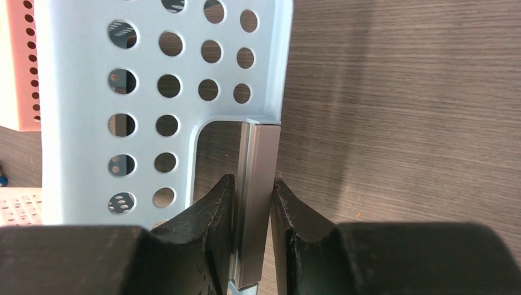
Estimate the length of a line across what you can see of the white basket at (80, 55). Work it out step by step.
Real span ≈ 10.6 cm
Opposite edges: (42, 114), (280, 114)
Span in pixels = 280 - 42 = 238 px
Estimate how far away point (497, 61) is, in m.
0.169
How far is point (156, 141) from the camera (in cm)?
12.7
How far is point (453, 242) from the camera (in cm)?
3.3
